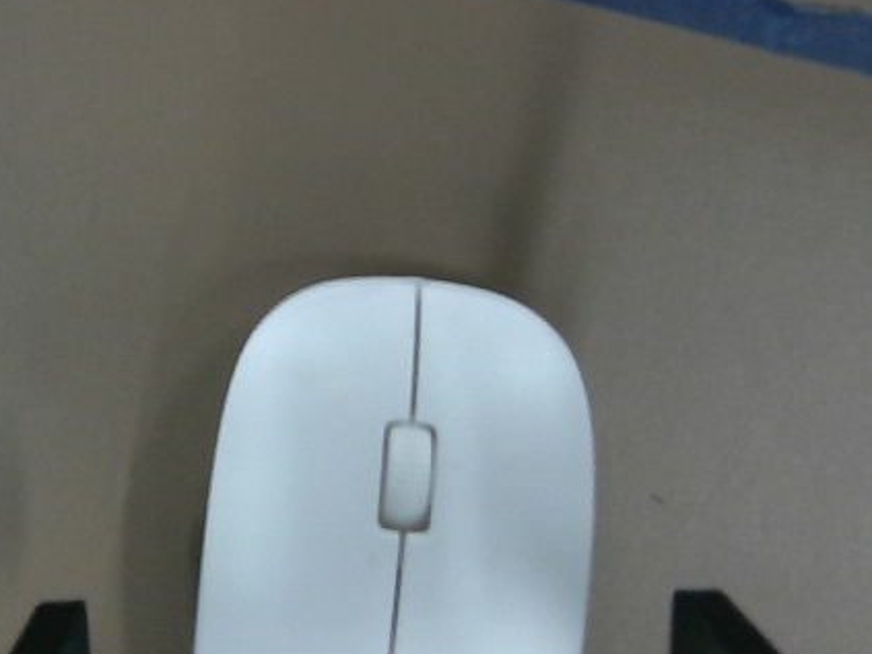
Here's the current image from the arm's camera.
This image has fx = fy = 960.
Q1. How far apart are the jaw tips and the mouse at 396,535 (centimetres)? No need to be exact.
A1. 2 cm

